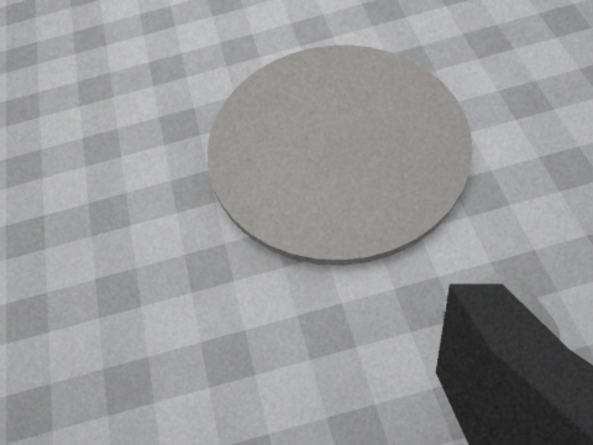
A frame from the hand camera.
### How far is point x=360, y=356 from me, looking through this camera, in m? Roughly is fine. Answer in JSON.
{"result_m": 0.15}

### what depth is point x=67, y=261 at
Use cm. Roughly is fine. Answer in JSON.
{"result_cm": 17}

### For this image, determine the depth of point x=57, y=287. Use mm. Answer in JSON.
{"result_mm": 167}

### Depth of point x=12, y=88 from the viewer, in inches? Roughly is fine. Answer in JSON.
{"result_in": 8}

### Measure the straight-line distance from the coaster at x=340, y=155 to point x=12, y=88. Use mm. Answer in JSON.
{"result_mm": 136}

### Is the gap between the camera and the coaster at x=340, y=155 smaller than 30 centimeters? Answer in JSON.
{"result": true}

